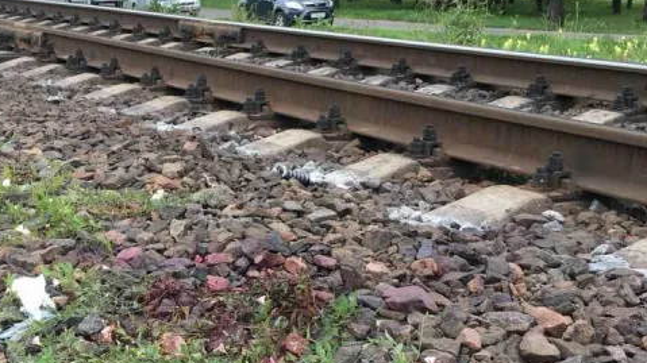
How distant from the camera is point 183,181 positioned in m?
5.53

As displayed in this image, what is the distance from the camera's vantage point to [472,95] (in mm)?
8779

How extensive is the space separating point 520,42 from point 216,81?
238 inches

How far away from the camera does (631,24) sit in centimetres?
2801

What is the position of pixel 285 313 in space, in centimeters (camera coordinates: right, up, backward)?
(-16, -55, -356)

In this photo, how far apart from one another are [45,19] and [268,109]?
11432mm

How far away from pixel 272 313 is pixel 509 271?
1214 millimetres

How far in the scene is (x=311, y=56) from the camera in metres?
11.2

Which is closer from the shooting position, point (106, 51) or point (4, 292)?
point (4, 292)

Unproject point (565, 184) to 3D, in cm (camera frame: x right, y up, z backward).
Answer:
(148, -2, -556)

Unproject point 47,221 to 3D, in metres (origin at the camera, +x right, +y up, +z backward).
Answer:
(-1.54, -0.22, -4.72)

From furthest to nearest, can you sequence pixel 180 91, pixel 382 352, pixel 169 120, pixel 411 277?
pixel 180 91, pixel 169 120, pixel 411 277, pixel 382 352

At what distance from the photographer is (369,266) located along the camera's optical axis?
13.4 feet

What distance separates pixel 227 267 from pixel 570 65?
5452 millimetres

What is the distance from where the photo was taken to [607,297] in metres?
3.85

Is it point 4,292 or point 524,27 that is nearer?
point 4,292

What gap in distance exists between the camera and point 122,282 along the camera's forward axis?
3870 millimetres

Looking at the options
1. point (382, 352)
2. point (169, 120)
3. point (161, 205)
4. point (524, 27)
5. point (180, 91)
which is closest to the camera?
point (382, 352)

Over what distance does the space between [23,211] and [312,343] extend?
7.55 ft

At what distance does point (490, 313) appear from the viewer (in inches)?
143

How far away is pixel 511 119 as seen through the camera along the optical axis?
19.6 feet

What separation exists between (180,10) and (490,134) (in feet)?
66.9
